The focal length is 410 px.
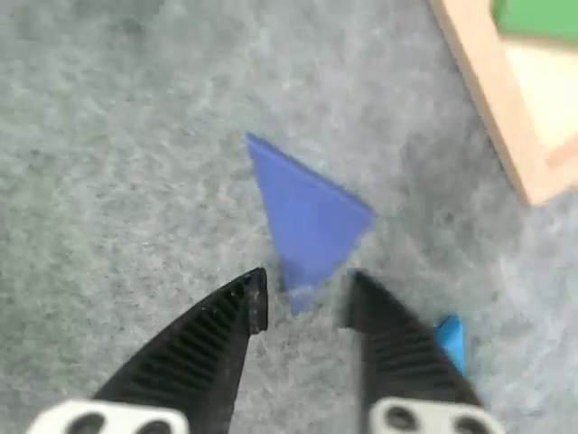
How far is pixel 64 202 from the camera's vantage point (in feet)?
0.427

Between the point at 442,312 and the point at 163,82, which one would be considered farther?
the point at 442,312

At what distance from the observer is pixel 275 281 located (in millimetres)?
152

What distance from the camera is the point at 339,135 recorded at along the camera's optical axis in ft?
0.429

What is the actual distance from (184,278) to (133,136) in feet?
0.171

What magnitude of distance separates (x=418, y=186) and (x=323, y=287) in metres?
0.051

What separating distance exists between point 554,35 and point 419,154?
0.159 ft

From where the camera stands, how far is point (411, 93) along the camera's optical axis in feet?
0.419

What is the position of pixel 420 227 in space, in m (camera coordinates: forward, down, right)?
(0.148, 0.004, 0.044)

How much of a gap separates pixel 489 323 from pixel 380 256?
0.194 ft

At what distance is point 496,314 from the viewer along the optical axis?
6.58 inches

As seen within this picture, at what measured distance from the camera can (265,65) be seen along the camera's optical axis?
0.119m

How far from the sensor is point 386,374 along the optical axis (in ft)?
0.281

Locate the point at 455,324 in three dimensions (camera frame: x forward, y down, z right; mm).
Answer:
(163, 42, 63)

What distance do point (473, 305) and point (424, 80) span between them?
9.2cm

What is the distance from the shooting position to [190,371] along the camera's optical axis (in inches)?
3.39

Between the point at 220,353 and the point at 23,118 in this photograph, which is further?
the point at 23,118

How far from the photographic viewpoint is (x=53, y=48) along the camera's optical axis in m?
0.111

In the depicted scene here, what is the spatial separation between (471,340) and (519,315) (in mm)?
22

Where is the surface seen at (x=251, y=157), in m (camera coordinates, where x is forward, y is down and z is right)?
(0.131, -0.019, -0.015)

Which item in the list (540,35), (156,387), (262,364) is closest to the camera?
(156,387)

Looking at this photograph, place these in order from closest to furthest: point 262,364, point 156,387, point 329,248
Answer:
point 156,387, point 329,248, point 262,364

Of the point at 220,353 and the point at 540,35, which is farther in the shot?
the point at 540,35
